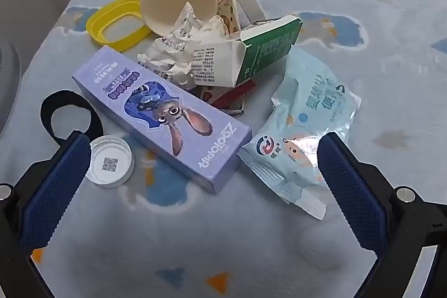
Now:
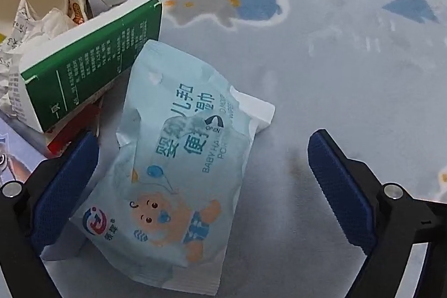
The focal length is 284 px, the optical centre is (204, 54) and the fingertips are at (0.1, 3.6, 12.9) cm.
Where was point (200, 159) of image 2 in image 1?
[329, 112]
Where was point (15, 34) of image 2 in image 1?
[187, 27]
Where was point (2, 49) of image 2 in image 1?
[175, 35]
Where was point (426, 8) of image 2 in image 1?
out of view
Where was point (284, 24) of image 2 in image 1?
[366, 51]
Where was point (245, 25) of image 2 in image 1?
[341, 48]
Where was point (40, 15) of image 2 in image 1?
[203, 17]
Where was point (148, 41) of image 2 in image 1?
[291, 45]
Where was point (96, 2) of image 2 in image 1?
[243, 18]
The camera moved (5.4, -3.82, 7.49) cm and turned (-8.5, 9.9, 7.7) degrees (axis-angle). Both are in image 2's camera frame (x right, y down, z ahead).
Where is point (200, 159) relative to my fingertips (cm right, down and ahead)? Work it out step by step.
Match in image 1: (329, 112)
Lens distortion: large, but it mostly cancels out here
With the camera's turn undone = (329, 112) rotated by (8.5, -9.9, -7.7) degrees = (276, 54)
Disparity in y = 54 - 159 = -105 px
Pixels from centre = 54 - 54 = 0 px
Depth = (focal length * move down - pixels from centre * move ahead) / disparity = (284 * (-3.82) - 0 * 7.49) / (-105) = (-1084.88 - 0) / (-105) = -1084.88 / (-105) = 10.3 cm
Right of the camera ~ -0.2 cm
Down from the camera ~ 4.0 cm
From the fingertips = (right, down, depth) - fingertips = (-0.2, 4.0, 10.3) - (0.1, 3.6, 12.9) = (-0.3, 0.4, -2.6) cm
Would the fingertips close on that exact spot? maybe
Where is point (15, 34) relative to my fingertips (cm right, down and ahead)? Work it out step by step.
Match in image 1: (187, 27)
Lens distortion: too large to triangulate
Depth by eye ~ 14.1 cm
Right of the camera ~ -11.2 cm
Down from the camera ~ -1.2 cm
From the fingertips = (right, down, depth) - fingertips = (-11.2, -1.2, 14.1) - (0.1, 3.6, 12.9) = (-11.3, -4.8, 1.2) cm
Would the fingertips close on that exact spot? no
